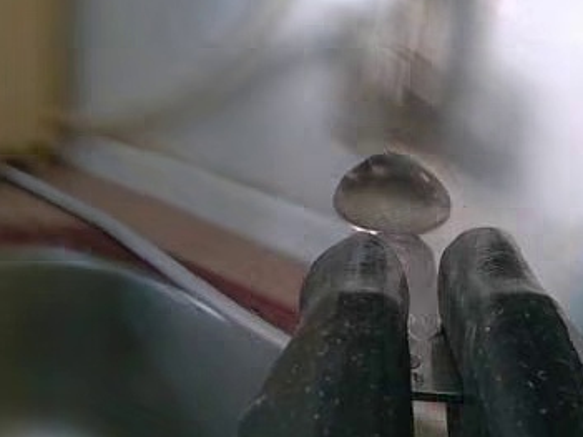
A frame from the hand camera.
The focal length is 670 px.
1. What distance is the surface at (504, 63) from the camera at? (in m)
~0.365 m
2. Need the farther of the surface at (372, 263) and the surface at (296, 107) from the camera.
The surface at (296, 107)
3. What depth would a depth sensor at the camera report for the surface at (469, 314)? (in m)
~0.074 m
